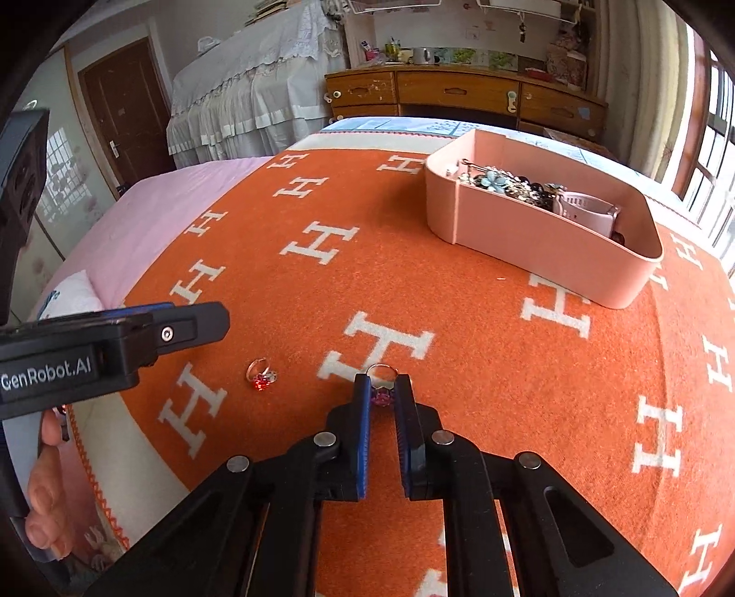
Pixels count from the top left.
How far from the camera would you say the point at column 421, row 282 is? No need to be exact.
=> 17 centimeters
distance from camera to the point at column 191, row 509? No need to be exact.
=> 5 centimeters
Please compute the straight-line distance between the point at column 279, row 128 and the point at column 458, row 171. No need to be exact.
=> 136 centimeters
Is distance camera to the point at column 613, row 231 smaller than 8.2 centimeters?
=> no
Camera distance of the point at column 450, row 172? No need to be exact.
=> 21 centimeters
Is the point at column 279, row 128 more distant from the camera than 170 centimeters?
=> no
